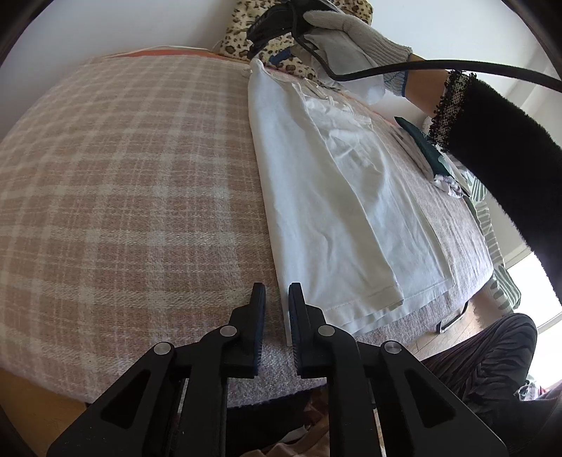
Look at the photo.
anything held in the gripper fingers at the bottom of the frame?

no, nothing visibly held

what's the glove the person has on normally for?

It covers and protects the hand.

Measure how far the point at <216, 122> and the pink-and-cream plaid blanket near <123, 197> are from each other. A rough figure will do.

roughly 13 centimetres

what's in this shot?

A white garment or cloth lies on a large plaid padded surface, with black gripper fingers at the bottom and a gloved person holding a black device at the top.

What's the z-distance of the pink-and-cream plaid blanket near <123, 197> from the camera? A rough figure will do.

roughly 13 centimetres

In this picture, how far from the camera is the point at <424, 182>? A rough figure will do.

roughly 39 centimetres

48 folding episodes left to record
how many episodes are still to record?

48 episodes

